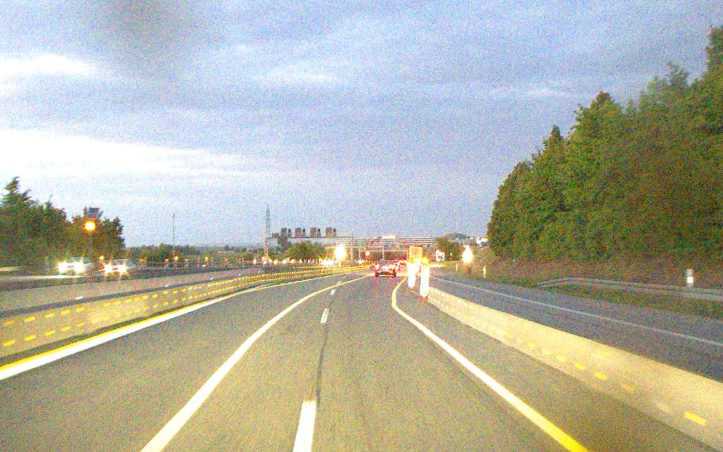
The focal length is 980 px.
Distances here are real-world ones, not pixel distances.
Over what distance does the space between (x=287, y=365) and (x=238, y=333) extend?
586 cm

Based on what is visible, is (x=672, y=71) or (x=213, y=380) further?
(x=672, y=71)

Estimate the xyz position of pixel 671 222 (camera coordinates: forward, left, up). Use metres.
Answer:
(45.59, -14.30, 0.17)

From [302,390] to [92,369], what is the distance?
10.6ft

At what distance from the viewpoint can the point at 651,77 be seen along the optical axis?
60156mm

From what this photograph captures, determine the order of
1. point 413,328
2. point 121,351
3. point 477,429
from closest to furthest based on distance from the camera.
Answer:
point 477,429 < point 121,351 < point 413,328

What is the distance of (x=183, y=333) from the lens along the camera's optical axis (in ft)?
63.0

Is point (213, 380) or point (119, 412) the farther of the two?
point (213, 380)

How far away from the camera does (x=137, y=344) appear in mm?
16853

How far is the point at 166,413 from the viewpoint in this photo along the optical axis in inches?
373

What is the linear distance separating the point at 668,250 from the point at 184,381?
43.1m

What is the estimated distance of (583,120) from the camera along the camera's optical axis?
65927 mm

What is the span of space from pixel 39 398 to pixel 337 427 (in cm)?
348

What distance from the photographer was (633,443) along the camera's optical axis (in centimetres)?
829

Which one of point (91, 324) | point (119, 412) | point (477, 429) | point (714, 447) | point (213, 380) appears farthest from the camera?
point (91, 324)

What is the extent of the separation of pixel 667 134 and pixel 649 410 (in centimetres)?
4632

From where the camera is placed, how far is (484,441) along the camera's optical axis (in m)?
8.21

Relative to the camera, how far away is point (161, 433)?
27.4 feet

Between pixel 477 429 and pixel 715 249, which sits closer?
pixel 477 429

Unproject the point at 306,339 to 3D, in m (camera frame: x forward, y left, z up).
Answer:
(18.29, 1.02, -2.02)

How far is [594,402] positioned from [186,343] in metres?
8.48

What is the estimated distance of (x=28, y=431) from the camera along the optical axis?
336 inches

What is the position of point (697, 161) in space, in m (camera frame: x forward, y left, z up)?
(44.26, -15.01, 2.74)
